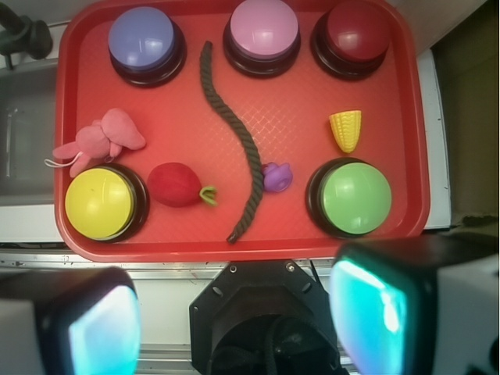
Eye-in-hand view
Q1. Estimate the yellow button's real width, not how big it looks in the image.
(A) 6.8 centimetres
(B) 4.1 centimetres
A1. A

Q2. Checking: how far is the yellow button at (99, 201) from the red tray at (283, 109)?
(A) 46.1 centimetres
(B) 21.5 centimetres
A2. B

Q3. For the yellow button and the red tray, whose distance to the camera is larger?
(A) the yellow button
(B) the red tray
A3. B

